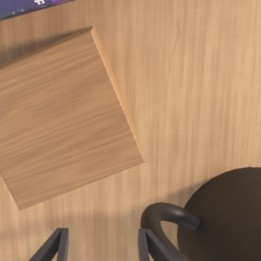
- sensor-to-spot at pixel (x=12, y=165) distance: 6.5 inches
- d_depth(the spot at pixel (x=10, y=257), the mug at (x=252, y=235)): 2.6 inches
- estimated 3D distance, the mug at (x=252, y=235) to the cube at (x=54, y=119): 4.0 inches
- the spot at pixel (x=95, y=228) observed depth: 9.6 inches
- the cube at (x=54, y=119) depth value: 6.3 inches
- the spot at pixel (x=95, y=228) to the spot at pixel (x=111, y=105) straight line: 4.4 inches
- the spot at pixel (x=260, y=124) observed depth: 9.2 inches
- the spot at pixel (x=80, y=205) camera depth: 9.4 inches
